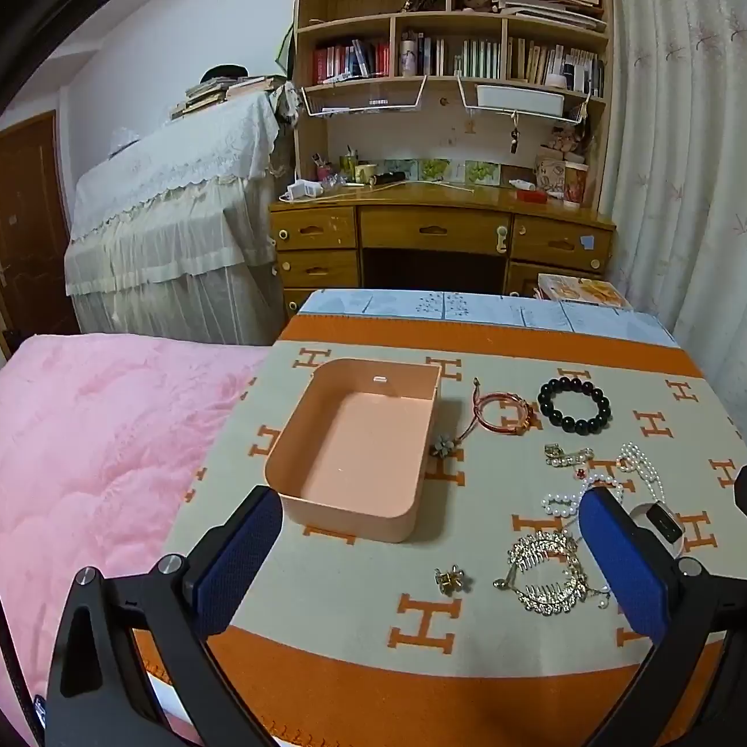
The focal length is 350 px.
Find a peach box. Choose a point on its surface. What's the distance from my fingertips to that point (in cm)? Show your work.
Where the fingertips would meet: pixel (425, 482), depth: about 13.1 cm
Peach box: pixel (347, 460), depth: about 32.9 cm
Ahead = object depth - fingertip depth = 32.9 - 13.1 = 19.8 cm
Right of the fingertips: about -7.5 cm
Down from the fingertips: about 3.3 cm
Straight-line distance = sqrt(ahead^2 + right^2 + down^2) = sqrt(19.8^2 + (-7.5)^2 + 3.3^2) = 21.4 cm
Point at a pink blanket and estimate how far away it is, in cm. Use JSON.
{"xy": [142, 421], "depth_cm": 52.3}
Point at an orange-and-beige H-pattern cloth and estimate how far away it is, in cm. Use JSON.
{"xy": [343, 644], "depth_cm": 20.0}
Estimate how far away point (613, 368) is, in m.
0.451
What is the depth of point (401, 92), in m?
1.091
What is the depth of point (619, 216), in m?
0.946
